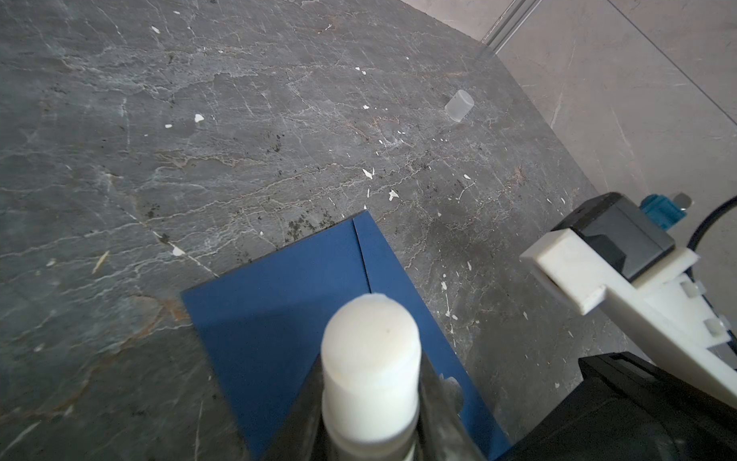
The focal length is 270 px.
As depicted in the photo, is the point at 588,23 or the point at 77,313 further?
the point at 588,23

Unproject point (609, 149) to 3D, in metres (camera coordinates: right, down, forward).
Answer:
(0.476, -0.151, 0.515)

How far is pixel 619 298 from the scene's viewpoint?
11.1 cm

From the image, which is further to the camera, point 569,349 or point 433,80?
point 433,80

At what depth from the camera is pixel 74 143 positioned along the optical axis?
0.390ft

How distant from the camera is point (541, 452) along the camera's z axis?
0.408ft

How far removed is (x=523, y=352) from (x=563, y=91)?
594 millimetres

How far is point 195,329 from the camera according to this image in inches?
4.40

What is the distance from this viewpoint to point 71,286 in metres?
0.10

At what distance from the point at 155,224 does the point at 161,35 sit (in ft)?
0.42

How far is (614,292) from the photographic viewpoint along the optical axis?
111mm

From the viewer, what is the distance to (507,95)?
0.49 meters

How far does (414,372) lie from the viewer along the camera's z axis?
65mm

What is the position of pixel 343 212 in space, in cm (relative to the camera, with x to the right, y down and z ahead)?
(-1.6, -1.1, 17.5)

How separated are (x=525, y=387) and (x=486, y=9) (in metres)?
0.68

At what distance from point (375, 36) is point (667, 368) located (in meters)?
0.37

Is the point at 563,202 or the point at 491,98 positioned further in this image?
the point at 491,98
